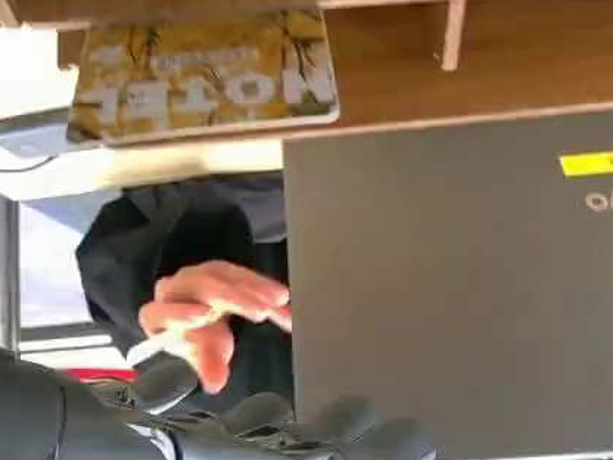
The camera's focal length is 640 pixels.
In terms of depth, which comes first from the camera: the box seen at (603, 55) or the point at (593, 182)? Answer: box seen at (603, 55)
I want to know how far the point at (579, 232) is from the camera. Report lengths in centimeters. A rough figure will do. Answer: 32
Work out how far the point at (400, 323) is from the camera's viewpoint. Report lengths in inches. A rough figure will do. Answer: 12
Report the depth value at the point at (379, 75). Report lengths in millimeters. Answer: 174
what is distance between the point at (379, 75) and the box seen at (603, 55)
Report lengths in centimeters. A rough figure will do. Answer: 6
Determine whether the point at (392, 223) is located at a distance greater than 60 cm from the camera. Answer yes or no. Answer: no
